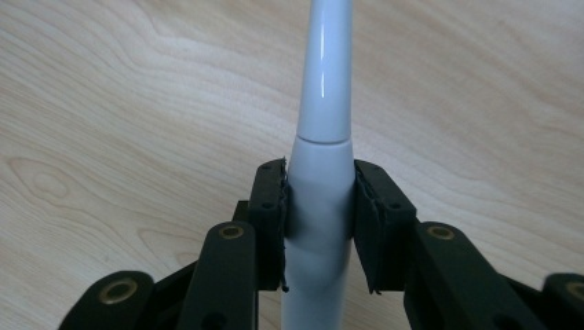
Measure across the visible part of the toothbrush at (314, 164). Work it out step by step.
Physical size ≈ 1.8 cm
Edge pixels: (290, 163), (353, 166)
Size in pixels = √((353 - 290)² + (166 - 163)²) = 63 px
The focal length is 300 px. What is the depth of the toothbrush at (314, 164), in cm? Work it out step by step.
Depth = focal length · physical size / size in pixels = 300 · 1.8 / 63 = 8.6 cm
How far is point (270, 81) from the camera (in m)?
0.189
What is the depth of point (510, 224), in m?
0.181
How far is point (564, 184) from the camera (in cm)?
18.1
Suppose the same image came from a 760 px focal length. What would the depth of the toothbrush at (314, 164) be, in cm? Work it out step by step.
Depth = focal length · physical size / size in pixels = 760 · 1.8 / 63 = 21.7 cm
